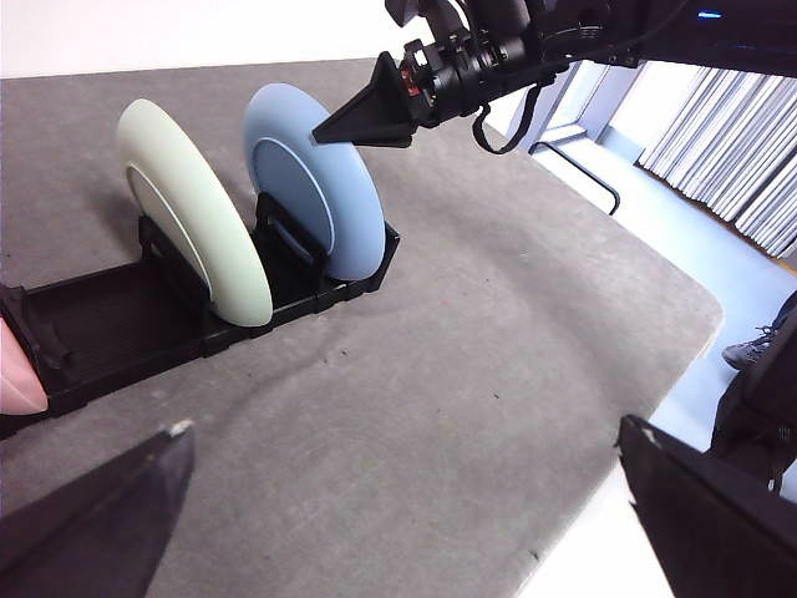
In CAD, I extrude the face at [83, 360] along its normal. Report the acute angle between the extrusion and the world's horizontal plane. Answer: 84°
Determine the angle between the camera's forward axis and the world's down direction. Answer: 50°
